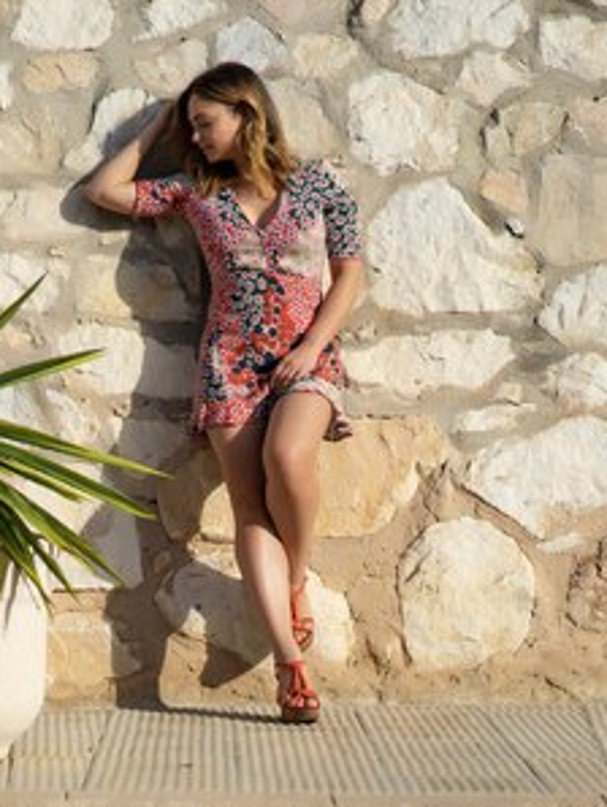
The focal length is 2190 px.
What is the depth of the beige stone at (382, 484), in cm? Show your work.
Opposite edges: (320, 457), (446, 457)
Real size ≈ 29.9 cm
Size in the image = 446 - 320 = 126 px
Distance = focal length * real size / size in the image = 2190 * 29.9 / 126 = 519.7 cm
